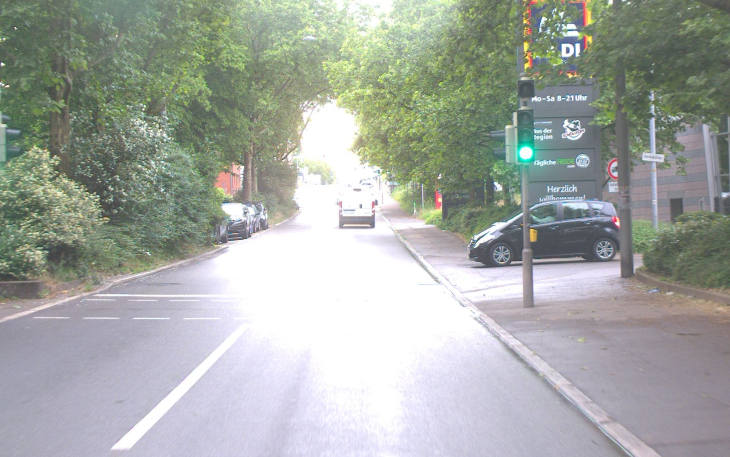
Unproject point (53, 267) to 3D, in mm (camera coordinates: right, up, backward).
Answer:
(-5442, -678, -26275)

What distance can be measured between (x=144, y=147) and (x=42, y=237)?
813cm

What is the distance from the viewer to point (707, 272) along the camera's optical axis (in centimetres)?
2362

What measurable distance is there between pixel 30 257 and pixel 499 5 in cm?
937

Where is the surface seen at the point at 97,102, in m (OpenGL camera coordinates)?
(-6.24, 2.93, -35.14)

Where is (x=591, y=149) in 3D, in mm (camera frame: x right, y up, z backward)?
(6576, 2294, -43600)

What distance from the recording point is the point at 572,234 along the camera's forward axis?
3659cm

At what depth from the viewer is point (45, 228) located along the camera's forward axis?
2638 centimetres

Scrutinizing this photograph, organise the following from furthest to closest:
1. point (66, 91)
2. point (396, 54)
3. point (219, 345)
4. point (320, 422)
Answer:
point (396, 54)
point (66, 91)
point (219, 345)
point (320, 422)

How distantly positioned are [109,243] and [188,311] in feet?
28.0

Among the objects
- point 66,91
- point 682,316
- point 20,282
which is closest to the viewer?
point 682,316

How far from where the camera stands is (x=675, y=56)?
23248mm

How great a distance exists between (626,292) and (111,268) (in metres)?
11.3

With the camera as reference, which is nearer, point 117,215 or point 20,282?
point 20,282

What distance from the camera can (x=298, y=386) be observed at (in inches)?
522

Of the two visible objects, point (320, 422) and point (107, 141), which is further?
point (107, 141)

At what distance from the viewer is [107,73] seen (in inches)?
1381

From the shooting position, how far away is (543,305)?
23.2 meters

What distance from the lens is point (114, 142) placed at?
3471 cm

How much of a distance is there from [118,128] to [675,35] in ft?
70.0

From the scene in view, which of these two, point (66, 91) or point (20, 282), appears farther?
point (66, 91)

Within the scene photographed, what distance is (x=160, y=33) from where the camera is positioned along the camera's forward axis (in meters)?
40.7

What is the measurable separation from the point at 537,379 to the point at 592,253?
75.4 feet
